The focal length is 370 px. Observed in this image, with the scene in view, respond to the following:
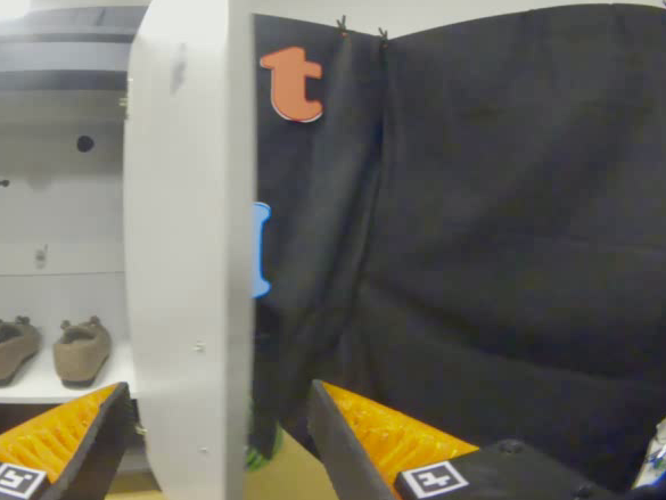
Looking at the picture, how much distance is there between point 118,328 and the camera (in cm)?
69.3

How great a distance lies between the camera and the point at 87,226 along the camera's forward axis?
0.64m

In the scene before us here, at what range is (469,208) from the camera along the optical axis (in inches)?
36.28

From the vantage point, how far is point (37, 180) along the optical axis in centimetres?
56.0

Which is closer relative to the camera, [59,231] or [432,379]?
[59,231]

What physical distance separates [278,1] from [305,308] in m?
1.70

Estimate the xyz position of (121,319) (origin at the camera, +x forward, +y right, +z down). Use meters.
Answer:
(0.694, -0.444, 0.178)

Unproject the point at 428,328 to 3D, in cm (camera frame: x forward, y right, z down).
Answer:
(101.8, 27.9, 24.9)

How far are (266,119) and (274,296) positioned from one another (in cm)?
57.1

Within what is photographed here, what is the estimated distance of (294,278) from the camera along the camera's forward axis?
3.459 feet

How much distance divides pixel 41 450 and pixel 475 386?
1017mm

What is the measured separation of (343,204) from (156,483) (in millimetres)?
938

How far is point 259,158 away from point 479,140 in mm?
597

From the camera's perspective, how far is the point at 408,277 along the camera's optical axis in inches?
41.63

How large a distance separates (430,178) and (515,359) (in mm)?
590

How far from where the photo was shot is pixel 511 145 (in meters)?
0.83

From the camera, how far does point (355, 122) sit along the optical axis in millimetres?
1047

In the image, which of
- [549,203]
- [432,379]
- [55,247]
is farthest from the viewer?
[432,379]

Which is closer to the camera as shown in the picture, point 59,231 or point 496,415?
point 59,231

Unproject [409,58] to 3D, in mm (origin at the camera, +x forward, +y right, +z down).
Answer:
(1020, 281, -671)

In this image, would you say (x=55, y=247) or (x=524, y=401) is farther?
(x=524, y=401)

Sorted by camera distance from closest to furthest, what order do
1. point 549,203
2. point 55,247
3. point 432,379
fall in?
point 55,247, point 549,203, point 432,379

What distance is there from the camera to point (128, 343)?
659 mm
